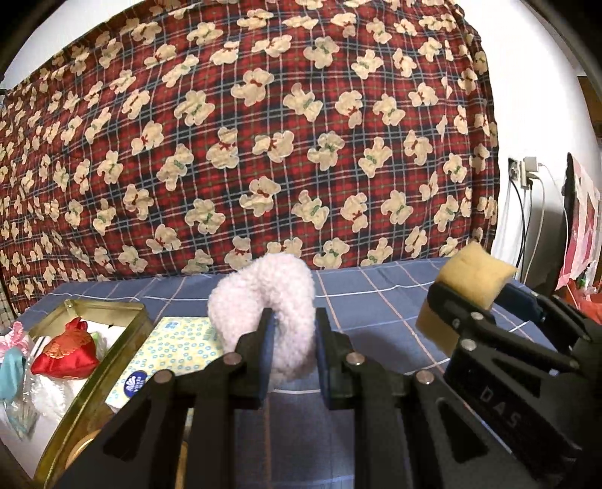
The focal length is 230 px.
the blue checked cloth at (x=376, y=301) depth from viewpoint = 33.6 centimeters.
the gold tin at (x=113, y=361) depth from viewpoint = 15.4 centimeters.
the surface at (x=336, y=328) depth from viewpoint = 28.1 centimeters.
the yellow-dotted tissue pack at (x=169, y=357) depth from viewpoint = 15.6 centimeters.
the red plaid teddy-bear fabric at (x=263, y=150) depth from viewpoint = 36.9 centimeters.
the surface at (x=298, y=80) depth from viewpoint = 32.5 centimeters.
